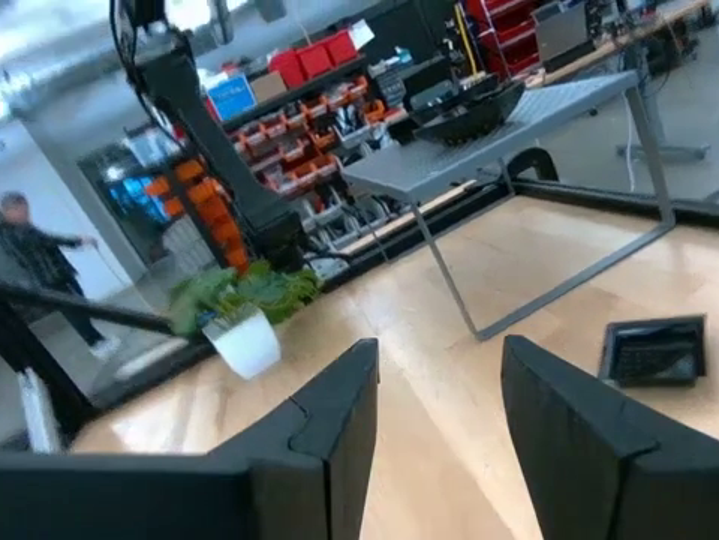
Q: What depth would a depth sensor at the camera report for pixel x=104, y=110? Give it in centimetres.
A: 424 centimeters.
Q: What depth would a depth sensor at the camera report for pixel x=480, y=300? Give it in centimetres.
A: 50 centimeters.
Q: What depth would a depth sensor at the camera report for pixel x=292, y=65? Give it in centimetres.
A: 218 centimeters.
Q: What depth would a depth sensor at the camera report for pixel x=713, y=155? Give it in centimetres.
A: 250 centimeters.
Q: What depth would a depth sensor at the camera report for pixel x=507, y=374? Give it in centimetres.
A: 10 centimeters.
